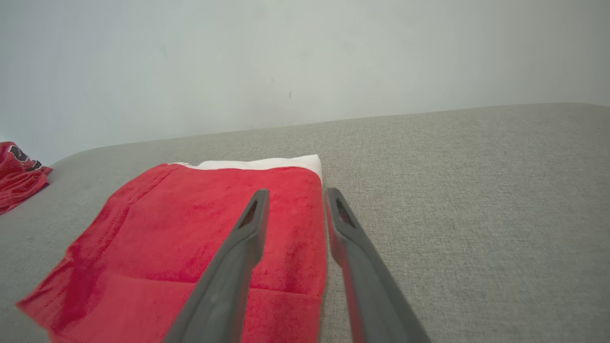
1. The surface at (113, 87) is how far from the camera (mm)? Tell me briefly.
Somewhere near 604 mm.
2. Along the viewing direction, how far away is the surface at (548, 100) (mm)? Tell me briefly.
That's 438 mm.
3. Looking at this photo, what's the depth of the surface at (154, 57) (mm)? Tell me briefly.
Maybe 535 mm.
4. Who is nearer to the camera, the surface at (388, 42) or the surface at (108, 101)? Tell me briefly.
Should be the surface at (388, 42).
5. Compared with the surface at (427, 89), is the surface at (252, 95) farther from the camera? Answer yes or no.
Yes
